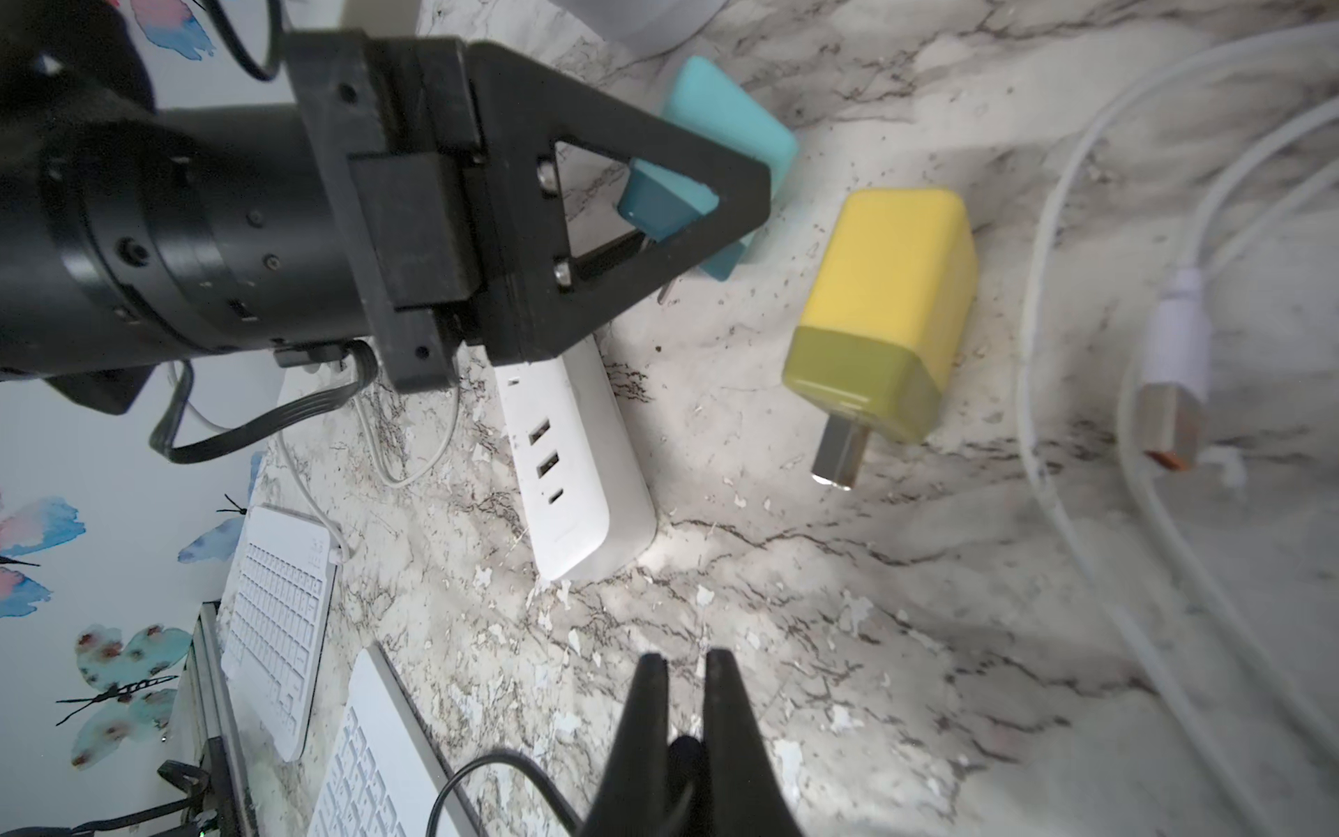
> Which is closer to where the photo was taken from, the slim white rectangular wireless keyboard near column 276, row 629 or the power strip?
the power strip
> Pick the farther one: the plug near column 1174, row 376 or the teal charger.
the teal charger
